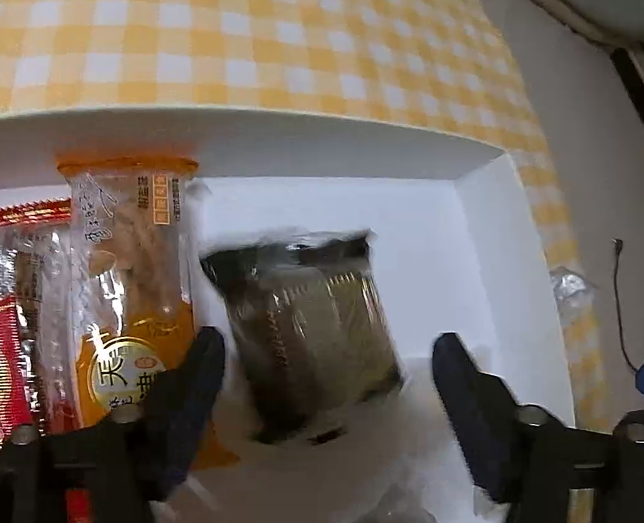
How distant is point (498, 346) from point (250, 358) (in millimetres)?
161

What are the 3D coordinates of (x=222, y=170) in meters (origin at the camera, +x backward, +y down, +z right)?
(-0.159, -0.038, -0.042)

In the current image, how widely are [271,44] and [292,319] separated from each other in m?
0.134

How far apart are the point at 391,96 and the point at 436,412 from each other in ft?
0.575

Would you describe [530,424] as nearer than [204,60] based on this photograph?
Yes

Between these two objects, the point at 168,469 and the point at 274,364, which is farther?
the point at 274,364

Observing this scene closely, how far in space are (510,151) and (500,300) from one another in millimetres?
120

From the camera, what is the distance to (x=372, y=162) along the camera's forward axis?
191 mm

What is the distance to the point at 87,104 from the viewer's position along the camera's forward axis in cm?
12.8

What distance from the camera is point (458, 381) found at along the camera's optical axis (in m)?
0.086

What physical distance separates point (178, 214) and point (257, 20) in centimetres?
11.4

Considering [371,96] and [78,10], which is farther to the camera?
[371,96]

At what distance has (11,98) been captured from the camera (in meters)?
0.109

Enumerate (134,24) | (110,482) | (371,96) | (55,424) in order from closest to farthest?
(110,482) < (55,424) < (134,24) < (371,96)

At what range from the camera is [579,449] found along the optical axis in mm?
59

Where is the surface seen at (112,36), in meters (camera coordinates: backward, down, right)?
(-0.136, -0.098, -0.095)

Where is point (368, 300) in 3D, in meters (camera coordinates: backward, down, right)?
(-0.175, 0.018, 0.021)

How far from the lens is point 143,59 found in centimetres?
14.3

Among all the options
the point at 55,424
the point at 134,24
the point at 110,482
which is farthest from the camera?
the point at 134,24

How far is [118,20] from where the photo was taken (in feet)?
0.453

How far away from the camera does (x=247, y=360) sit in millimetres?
145

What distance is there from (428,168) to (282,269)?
0.111m

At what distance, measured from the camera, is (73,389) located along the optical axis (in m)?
0.111
